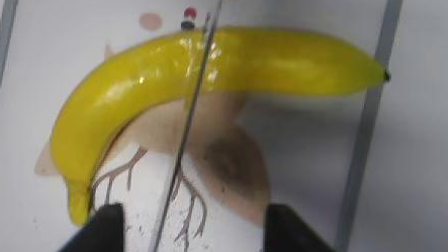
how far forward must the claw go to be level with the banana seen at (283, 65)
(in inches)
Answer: Close to 5.5 inches.
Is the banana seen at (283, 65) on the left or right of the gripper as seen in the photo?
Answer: Going by the photo, right.
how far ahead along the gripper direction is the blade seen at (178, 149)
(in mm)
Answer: Looks like 159 millimetres.
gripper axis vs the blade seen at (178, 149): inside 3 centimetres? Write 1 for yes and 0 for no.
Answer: 0
